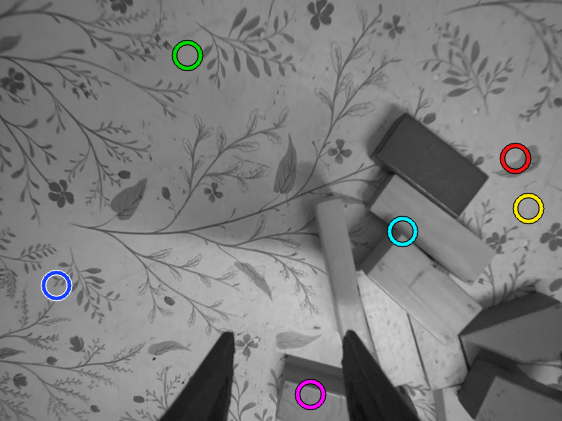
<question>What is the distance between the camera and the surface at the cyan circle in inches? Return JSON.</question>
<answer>{"result_in": 5.5}</answer>
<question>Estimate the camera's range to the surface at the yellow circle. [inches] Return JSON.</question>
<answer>{"result_in": 5.6}</answer>
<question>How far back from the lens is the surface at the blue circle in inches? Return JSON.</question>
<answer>{"result_in": 6.9}</answer>
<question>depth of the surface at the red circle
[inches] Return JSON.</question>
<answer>{"result_in": 5.6}</answer>
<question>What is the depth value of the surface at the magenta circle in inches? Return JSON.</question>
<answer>{"result_in": 5.8}</answer>
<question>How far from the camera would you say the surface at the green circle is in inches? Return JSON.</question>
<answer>{"result_in": 6.0}</answer>
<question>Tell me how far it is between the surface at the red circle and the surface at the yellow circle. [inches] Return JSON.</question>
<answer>{"result_in": 1.2}</answer>
